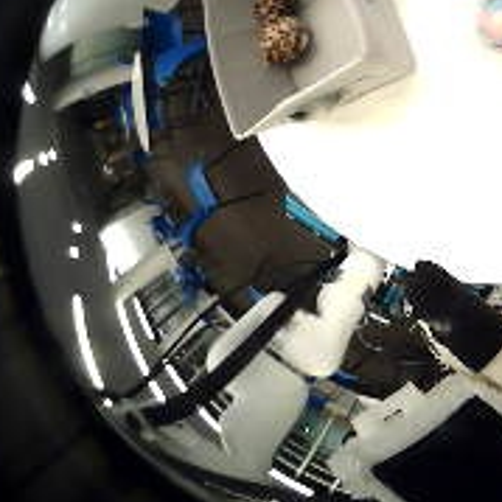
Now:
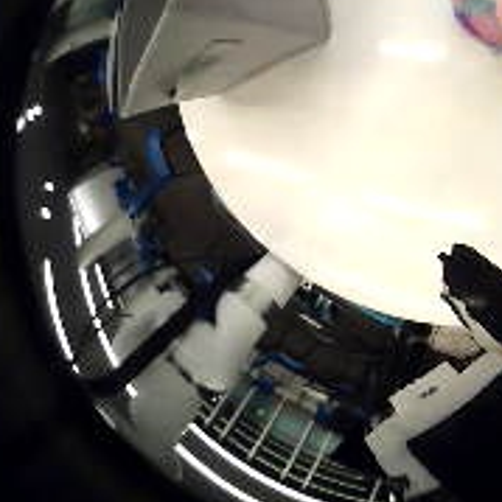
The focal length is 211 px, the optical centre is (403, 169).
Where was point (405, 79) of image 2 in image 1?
[473, 94]
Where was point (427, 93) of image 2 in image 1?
[489, 101]
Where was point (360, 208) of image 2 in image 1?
[446, 190]
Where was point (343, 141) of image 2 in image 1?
[432, 141]
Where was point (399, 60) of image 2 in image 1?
[468, 81]
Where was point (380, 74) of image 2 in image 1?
[455, 92]
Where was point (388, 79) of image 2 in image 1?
[461, 95]
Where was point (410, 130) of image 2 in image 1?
[480, 127]
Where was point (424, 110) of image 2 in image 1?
[488, 113]
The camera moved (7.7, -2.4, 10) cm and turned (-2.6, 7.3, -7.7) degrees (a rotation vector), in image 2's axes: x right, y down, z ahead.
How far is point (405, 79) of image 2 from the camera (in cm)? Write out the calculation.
In image 1: (473, 94)
Lens distortion: too large to triangulate
Estimated depth ≈ 19.2 cm
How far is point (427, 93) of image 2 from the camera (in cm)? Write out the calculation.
In image 1: (489, 101)
Lens distortion: too large to triangulate
Estimated depth ≈ 19.1 cm
